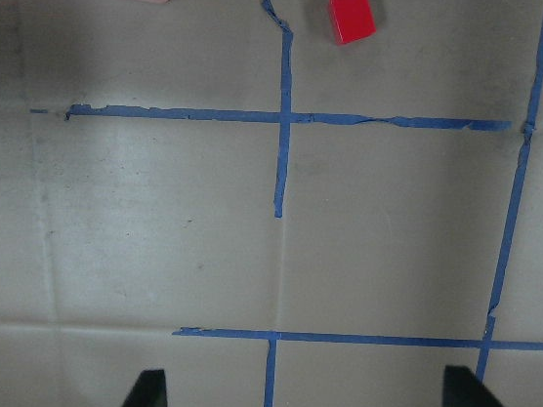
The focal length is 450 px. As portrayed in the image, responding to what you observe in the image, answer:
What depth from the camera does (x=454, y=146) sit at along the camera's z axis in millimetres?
450

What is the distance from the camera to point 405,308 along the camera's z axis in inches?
19.55

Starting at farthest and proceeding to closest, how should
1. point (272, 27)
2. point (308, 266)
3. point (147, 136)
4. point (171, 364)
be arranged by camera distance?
1. point (171, 364)
2. point (308, 266)
3. point (147, 136)
4. point (272, 27)

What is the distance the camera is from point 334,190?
1.520 ft

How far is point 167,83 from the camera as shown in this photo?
0.439 metres

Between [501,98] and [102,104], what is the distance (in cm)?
38.9

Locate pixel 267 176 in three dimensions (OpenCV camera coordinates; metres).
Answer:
(-0.004, -0.028, 0.460)

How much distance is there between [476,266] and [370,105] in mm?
208

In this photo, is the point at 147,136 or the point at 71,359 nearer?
the point at 147,136

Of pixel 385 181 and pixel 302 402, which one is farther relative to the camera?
pixel 302 402

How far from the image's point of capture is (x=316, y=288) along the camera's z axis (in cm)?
49.2

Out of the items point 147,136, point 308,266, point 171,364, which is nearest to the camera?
point 147,136

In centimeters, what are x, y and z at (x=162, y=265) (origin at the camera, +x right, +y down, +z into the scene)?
(-11.8, 6.8, 48.7)

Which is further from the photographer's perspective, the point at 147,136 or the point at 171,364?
the point at 171,364

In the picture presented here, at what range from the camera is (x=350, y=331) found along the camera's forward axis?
0.505 m

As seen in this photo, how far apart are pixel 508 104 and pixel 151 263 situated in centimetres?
39.6

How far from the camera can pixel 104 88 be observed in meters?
0.440

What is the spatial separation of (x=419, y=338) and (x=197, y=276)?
0.258m

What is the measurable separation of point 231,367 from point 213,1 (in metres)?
0.389

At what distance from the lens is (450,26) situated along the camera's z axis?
1.382ft

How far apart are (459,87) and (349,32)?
0.125m

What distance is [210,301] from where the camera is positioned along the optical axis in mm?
498

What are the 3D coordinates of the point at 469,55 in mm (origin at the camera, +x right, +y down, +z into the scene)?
(187, -140, 428)
